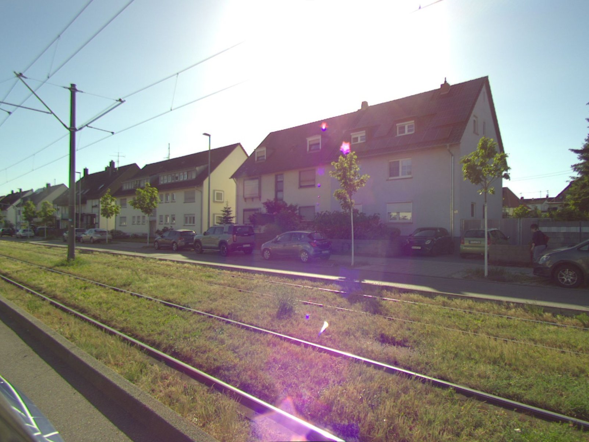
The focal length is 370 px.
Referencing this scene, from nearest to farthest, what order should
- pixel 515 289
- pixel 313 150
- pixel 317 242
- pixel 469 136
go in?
pixel 515 289 < pixel 317 242 < pixel 469 136 < pixel 313 150

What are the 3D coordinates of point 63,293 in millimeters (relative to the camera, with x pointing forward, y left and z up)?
(8271, 5034, -1541)

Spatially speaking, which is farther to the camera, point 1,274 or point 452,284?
point 1,274

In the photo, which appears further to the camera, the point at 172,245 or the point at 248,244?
the point at 172,245

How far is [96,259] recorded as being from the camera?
17.5m

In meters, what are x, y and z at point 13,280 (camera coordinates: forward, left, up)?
(10.82, 7.94, -1.65)

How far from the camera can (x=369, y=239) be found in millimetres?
23579

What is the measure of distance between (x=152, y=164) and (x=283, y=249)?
159ft

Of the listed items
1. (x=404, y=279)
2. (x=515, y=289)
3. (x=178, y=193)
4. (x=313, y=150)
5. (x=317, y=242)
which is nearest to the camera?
(x=515, y=289)

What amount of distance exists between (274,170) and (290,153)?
2.36m

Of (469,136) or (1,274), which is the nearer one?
(1,274)

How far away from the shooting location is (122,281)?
1002 cm

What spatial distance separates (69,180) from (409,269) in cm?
1393

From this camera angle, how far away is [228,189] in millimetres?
43780

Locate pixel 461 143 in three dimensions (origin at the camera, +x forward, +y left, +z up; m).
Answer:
(21.72, -10.07, 4.53)

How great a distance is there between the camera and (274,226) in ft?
78.5

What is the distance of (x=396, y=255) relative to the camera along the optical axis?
64.1 ft

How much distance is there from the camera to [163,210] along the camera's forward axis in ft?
155

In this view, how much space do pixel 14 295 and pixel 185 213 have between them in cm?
3644

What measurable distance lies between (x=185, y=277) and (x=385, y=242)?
35.8 ft

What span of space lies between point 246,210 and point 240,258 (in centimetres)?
1534

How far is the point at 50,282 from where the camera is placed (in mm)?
9917

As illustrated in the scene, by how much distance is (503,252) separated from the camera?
47.8ft
